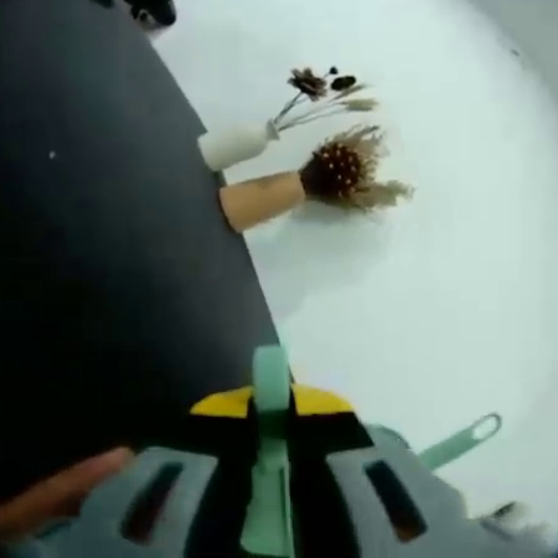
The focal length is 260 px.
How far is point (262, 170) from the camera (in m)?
0.581
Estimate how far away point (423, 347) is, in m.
0.531
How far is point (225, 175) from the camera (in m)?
0.587
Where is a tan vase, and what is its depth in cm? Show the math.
Position in the image: (261, 199)
Opposite edges: (257, 179), (268, 218)
Size in pixels = sqrt((268 - 257)^2 + (218 - 179)^2) = 41 px
True size: about 7.0 cm
Distance = focal length * true size / size in pixels = 260 * 7.0 / 41 = 44.4 cm
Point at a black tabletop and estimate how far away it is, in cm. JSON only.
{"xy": [50, 236], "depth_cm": 7.3}
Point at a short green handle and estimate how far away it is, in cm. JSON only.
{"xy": [272, 392], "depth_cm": 9.3}
